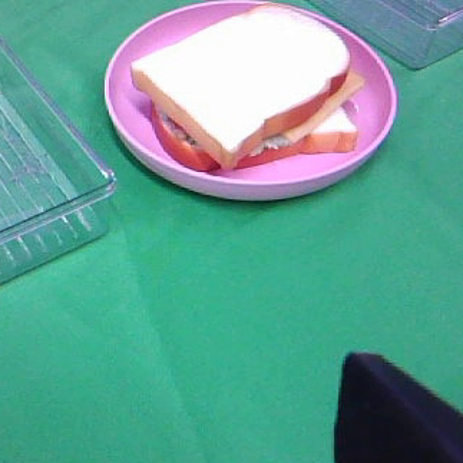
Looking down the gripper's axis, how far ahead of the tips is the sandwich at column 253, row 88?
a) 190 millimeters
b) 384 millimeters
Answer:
b) 384 millimeters
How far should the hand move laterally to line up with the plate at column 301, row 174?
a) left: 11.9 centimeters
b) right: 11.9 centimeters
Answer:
b) right: 11.9 centimeters
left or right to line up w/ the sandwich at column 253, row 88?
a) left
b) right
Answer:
b) right
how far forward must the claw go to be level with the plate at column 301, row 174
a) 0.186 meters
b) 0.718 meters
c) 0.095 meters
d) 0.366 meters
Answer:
d) 0.366 meters
